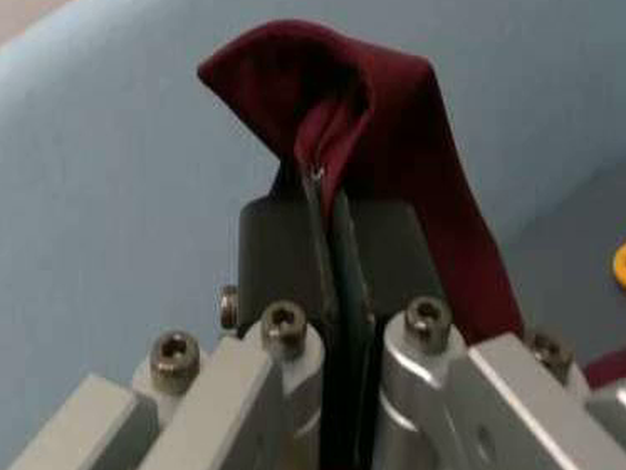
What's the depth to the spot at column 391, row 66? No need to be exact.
approximately 14 cm
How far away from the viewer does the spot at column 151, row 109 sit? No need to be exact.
approximately 49 cm
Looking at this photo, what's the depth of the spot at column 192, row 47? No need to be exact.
approximately 49 cm
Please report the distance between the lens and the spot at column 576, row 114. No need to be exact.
approximately 64 cm
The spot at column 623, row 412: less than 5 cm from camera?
no
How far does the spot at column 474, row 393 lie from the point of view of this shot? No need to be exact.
approximately 9 cm
